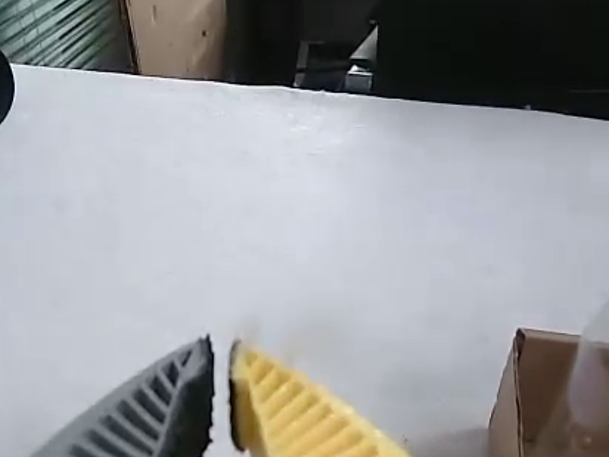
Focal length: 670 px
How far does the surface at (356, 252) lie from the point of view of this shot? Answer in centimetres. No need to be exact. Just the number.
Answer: 31
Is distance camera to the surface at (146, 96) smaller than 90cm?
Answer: Yep.
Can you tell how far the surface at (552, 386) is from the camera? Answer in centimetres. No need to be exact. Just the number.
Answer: 22
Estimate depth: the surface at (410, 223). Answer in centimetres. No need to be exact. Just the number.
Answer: 32
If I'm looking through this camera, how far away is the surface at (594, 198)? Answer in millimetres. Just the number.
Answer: 353
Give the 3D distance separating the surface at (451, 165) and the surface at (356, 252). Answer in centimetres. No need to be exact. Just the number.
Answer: 9
